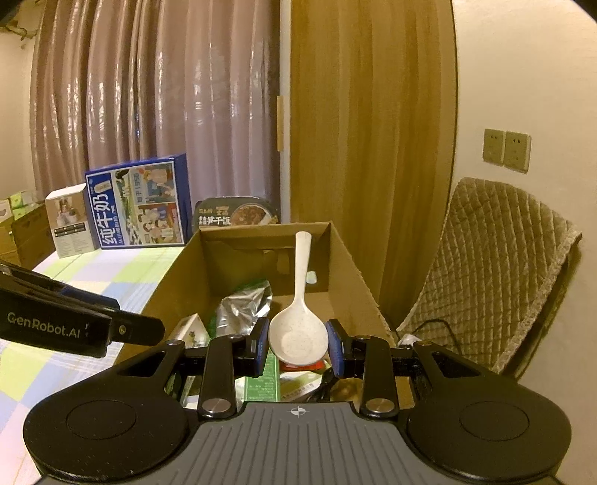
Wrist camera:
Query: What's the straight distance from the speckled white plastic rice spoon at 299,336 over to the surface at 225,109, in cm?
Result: 150.8 cm
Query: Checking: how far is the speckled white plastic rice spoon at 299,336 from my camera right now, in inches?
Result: 5.7 in
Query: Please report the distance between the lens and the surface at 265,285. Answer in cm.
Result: 43.4 cm
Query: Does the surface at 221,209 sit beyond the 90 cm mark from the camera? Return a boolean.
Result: false
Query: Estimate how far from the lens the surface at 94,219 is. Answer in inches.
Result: 24.1 in
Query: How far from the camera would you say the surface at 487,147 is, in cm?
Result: 56.7 cm
